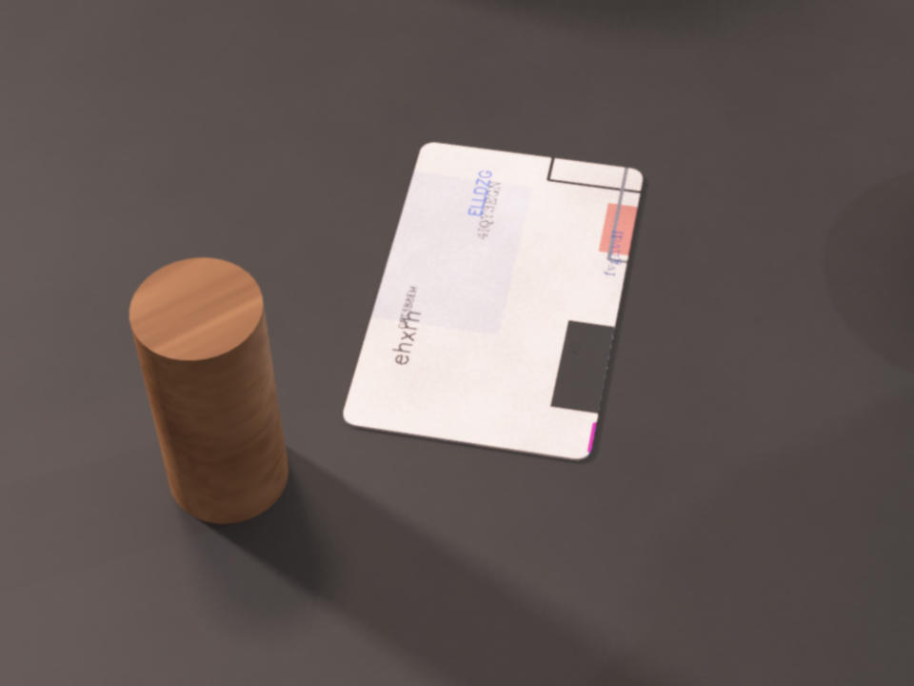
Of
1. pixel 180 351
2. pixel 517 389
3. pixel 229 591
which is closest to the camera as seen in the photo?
pixel 180 351

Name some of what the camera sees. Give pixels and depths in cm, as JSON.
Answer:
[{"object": "cylinder", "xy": [211, 388], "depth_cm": 35.3}]

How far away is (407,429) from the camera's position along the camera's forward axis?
1.317ft

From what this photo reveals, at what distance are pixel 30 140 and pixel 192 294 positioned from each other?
0.124 m

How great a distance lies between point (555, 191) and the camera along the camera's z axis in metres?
0.444

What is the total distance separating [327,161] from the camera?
0.453 meters

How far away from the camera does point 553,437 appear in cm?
39.9

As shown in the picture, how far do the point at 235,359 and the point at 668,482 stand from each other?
99 millimetres

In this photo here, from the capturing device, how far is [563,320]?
0.419 meters

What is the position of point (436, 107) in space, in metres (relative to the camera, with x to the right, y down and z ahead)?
(-0.005, -0.058, 0.464)

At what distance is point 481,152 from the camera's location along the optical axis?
45.2 centimetres

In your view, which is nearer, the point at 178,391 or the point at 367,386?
the point at 178,391

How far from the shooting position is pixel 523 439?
0.399 metres

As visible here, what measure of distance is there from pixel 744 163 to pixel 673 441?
0.085 meters

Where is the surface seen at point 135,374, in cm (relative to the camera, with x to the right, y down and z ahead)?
(-7.1, 0.7, 41.3)

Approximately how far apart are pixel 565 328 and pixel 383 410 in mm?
46

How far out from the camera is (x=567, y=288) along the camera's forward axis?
425mm

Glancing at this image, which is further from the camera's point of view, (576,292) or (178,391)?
(576,292)
